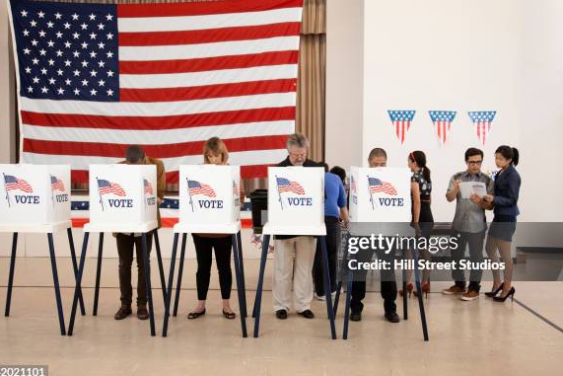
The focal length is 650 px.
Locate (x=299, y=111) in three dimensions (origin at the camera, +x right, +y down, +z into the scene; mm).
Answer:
(250, -1083, 9088)

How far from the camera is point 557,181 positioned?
800 cm

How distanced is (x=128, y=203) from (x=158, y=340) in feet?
2.92

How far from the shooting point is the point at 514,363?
3688 millimetres

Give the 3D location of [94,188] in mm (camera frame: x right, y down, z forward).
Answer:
(-1205, 6, 4153)

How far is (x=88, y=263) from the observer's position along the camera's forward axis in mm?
7213

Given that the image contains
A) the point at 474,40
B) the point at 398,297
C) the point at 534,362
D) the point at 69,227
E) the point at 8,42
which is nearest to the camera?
the point at 534,362

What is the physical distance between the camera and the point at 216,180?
407cm

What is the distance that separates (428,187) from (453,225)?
422 mm

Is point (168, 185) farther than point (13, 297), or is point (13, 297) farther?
point (168, 185)

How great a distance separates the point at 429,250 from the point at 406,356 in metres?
1.36

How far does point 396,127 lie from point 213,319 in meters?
3.48

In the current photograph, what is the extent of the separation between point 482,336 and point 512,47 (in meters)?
4.02

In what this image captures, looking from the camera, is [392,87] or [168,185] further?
[168,185]

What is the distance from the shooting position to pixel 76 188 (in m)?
9.07

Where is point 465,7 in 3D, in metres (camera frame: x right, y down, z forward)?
(2.04, -2.00, 7.13)

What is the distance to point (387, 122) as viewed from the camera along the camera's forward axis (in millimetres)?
7195

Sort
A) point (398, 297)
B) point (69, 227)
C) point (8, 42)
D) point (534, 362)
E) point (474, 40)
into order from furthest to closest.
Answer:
point (8, 42)
point (474, 40)
point (398, 297)
point (69, 227)
point (534, 362)

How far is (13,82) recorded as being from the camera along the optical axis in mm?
8870

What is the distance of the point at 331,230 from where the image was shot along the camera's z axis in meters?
5.08

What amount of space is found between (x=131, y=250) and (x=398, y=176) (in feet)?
6.46

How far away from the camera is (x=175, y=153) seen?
8.23 metres
